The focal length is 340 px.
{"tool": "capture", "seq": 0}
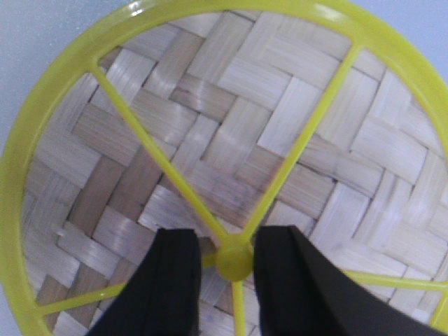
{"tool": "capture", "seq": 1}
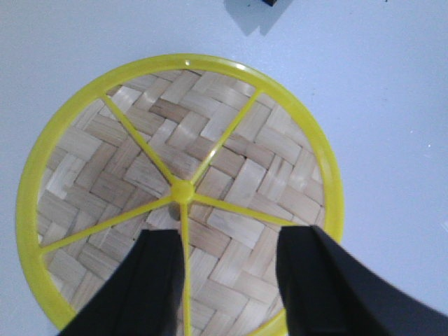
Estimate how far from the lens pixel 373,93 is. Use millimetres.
Judging by eye, pixel 373,93 is 417 mm from the camera.
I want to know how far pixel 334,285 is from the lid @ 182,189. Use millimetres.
The segment joining pixel 334,285 and the lid @ 182,189 has a length of 135 mm.
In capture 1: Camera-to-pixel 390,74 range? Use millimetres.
The distance from the camera to pixel 390,74 comes out to 423 mm.
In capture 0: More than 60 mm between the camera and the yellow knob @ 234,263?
Yes
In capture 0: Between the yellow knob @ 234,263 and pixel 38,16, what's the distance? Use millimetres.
The direct distance between the yellow knob @ 234,263 and pixel 38,16 works out to 149 mm.
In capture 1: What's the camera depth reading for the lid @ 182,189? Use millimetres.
The distance from the camera to the lid @ 182,189 comes out to 208 mm.
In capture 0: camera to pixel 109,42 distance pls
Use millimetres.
The distance from the camera to pixel 109,42 comes out to 148 mm.
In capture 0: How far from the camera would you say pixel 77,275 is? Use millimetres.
The estimated depth of pixel 77,275 from the camera is 149 mm.
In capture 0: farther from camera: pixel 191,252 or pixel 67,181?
Comparing how far pixel 191,252 and pixel 67,181 are from the camera, the farther is pixel 67,181.
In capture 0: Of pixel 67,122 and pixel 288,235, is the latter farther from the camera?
No
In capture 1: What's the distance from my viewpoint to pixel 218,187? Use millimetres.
Looking through the camera, pixel 218,187 is about 217 mm away.
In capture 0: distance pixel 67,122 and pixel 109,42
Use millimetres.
Pixel 109,42 lies at a distance from pixel 67,122 of about 38 mm.
